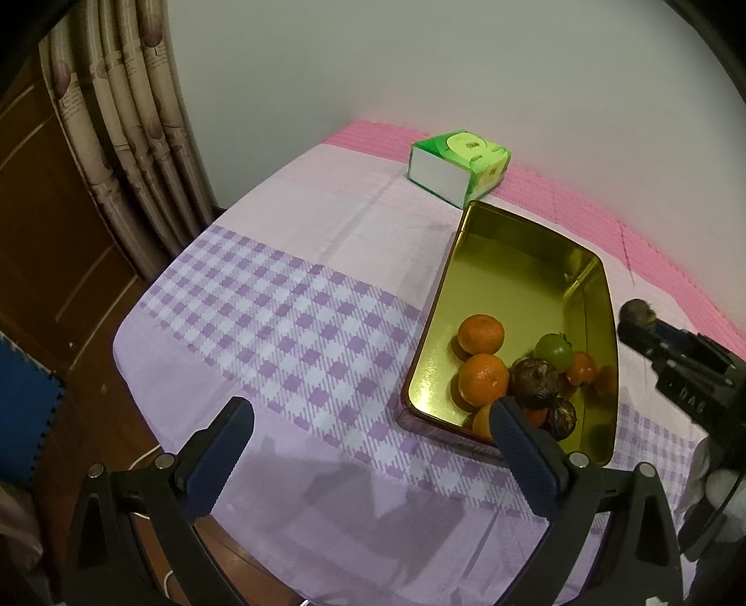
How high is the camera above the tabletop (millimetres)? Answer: approximately 214mm
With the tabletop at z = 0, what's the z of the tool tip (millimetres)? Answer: approximately 85mm
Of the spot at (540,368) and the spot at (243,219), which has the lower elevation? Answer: the spot at (243,219)
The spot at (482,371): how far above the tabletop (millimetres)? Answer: approximately 32mm
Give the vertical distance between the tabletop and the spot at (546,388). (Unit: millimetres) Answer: approximately 48mm
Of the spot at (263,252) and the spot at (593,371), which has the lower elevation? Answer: the spot at (263,252)
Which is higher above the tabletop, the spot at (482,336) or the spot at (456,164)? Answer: the spot at (456,164)
